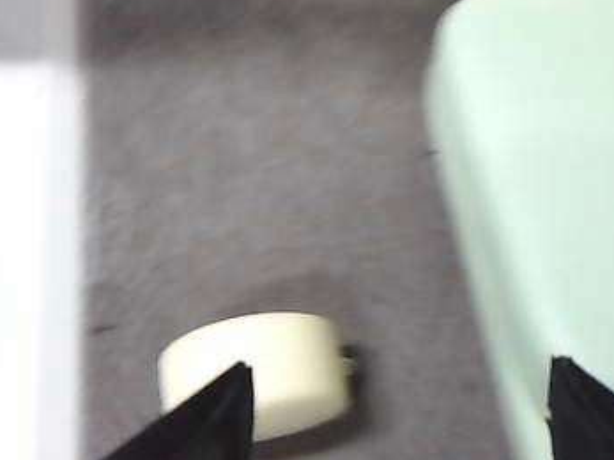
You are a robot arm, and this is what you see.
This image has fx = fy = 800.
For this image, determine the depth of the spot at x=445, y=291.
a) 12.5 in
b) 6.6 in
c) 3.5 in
a)
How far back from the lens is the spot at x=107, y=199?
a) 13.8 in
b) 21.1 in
a)
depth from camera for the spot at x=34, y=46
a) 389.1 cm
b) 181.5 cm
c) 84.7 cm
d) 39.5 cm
d)
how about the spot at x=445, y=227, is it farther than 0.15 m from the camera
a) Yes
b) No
a)
